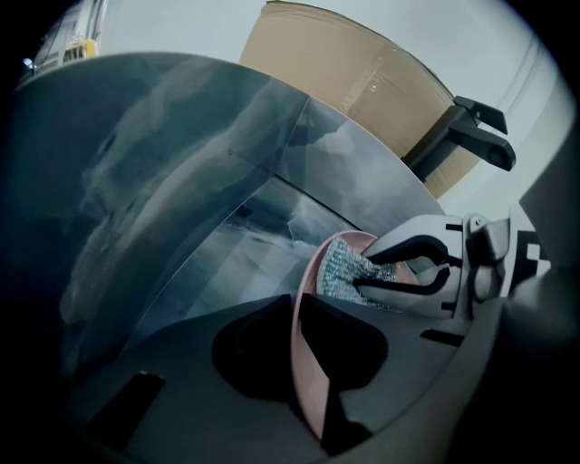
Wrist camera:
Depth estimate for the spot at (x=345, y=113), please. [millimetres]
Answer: 213
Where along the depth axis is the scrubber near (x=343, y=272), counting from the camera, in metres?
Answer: 0.124
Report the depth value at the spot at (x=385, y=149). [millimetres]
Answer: 136
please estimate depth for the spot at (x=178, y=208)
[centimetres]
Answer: 6.1
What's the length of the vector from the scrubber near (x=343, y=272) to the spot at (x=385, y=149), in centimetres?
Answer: 15.7
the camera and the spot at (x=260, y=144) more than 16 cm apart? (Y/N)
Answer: N
